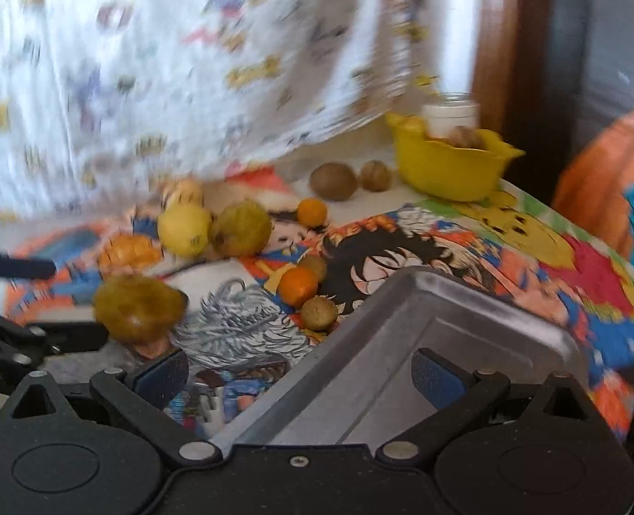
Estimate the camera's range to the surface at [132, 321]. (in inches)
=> roughly 8.3 in
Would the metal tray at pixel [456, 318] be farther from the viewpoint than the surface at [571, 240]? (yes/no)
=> no
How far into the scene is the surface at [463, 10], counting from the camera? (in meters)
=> roughly 0.483 m
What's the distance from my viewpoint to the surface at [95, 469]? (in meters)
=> roughly 0.042 m
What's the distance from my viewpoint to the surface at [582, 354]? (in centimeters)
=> roughly 23.0 cm
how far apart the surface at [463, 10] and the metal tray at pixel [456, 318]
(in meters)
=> roughly 0.567 m
